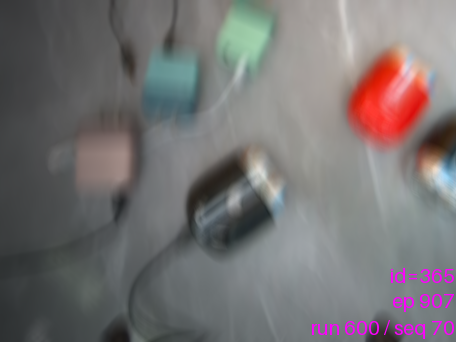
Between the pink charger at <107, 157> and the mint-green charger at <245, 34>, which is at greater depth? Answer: The mint-green charger.
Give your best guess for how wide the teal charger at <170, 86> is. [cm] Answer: About 4.3 cm.
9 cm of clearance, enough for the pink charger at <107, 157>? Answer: Yes.
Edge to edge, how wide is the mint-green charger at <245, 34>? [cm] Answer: About 4.2 cm.
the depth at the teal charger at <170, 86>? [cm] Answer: About 26.9 cm.
